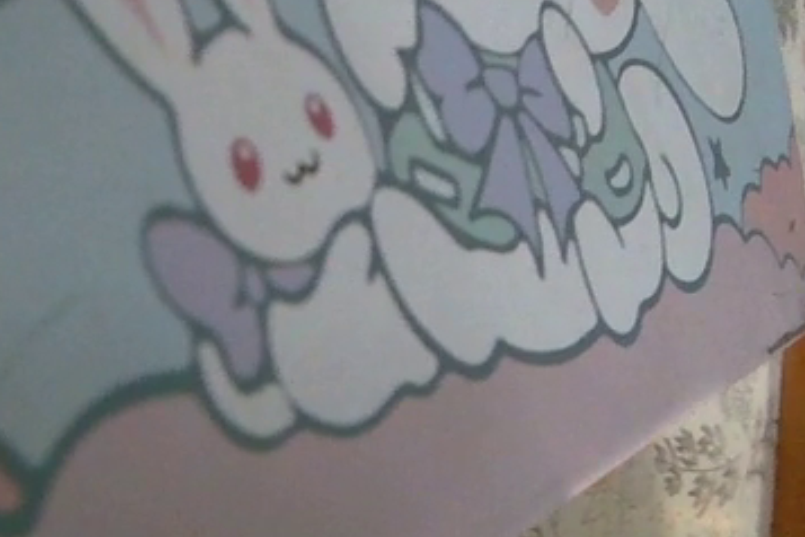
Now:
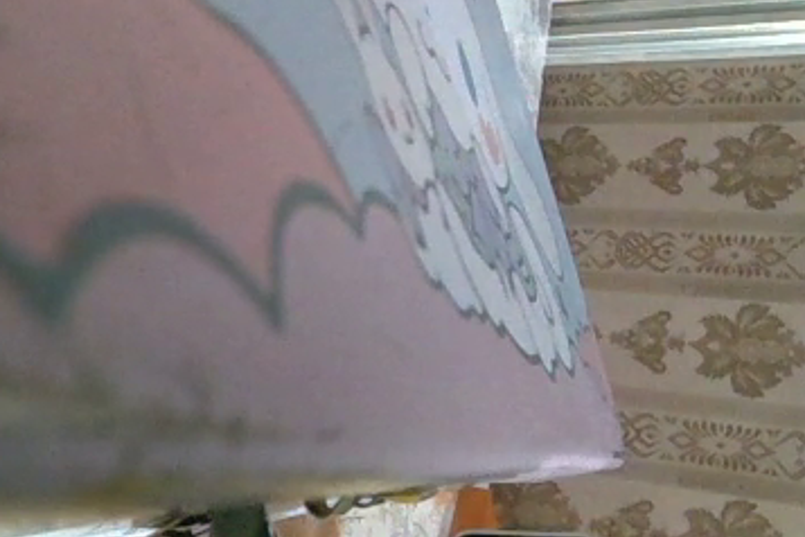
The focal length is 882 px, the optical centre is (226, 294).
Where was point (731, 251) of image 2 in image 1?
out of view
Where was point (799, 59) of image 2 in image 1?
out of view
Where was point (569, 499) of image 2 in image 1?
out of view
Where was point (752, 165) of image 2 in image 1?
out of view
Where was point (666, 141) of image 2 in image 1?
out of view
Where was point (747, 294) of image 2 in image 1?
out of view
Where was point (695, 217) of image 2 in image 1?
out of view
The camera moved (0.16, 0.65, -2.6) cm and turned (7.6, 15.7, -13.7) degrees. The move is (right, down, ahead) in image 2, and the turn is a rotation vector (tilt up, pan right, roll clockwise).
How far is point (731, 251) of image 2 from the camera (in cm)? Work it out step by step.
In image 1: out of view, so can't triangulate
Depth by eye ≈ 64.5 cm
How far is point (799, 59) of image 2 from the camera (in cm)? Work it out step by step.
In image 1: out of view, so can't triangulate
Depth by eye ≈ 66.0 cm
